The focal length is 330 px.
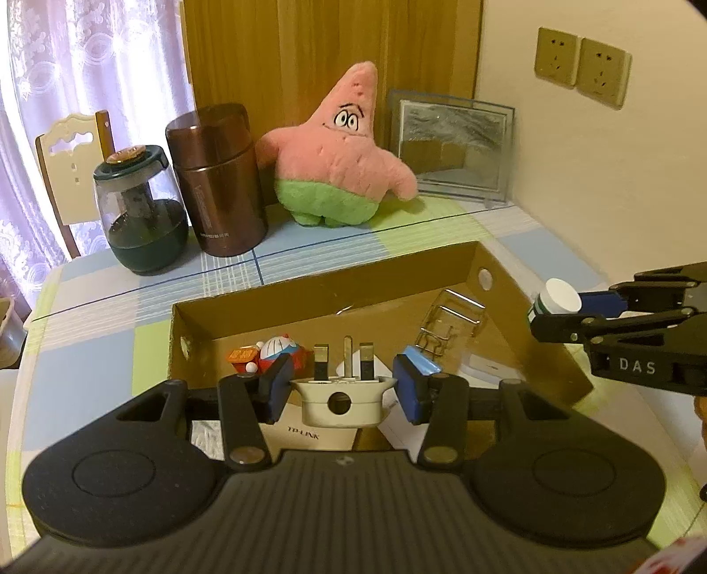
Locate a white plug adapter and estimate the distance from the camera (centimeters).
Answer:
(340,397), 13.1 centimeters

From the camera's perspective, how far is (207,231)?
410 millimetres

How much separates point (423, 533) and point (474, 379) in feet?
0.729

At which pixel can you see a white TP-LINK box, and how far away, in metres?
(309, 435), 0.250 metres

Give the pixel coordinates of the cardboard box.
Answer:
[309, 293]

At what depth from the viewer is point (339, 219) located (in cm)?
46.1

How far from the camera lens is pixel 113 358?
11.98 inches

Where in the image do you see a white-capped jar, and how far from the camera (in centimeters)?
(558, 298), 17.9 centimeters

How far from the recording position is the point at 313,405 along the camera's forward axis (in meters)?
0.130

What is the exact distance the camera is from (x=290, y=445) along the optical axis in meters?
0.243

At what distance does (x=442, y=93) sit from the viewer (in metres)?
0.511

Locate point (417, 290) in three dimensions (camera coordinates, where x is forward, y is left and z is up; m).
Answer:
(0.375, -0.084, -0.011)

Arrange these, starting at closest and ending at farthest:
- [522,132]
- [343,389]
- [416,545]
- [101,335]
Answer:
1. [416,545]
2. [343,389]
3. [101,335]
4. [522,132]

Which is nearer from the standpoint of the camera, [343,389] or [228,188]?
[343,389]

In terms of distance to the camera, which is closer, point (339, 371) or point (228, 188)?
point (339, 371)

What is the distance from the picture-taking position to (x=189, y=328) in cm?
30.6

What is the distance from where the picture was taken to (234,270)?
0.417 meters

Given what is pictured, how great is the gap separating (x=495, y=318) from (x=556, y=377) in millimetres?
105

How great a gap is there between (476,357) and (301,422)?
16.1cm

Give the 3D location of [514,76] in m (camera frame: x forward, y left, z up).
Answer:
(0.431, -0.290, 0.351)

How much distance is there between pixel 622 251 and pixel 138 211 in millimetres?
666
